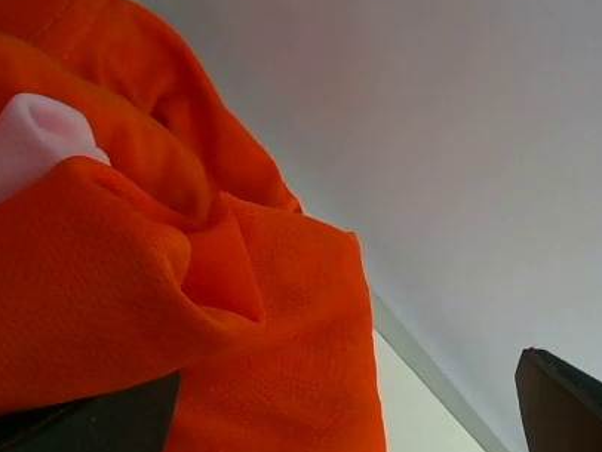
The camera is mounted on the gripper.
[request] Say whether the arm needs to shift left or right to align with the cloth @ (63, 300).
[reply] left
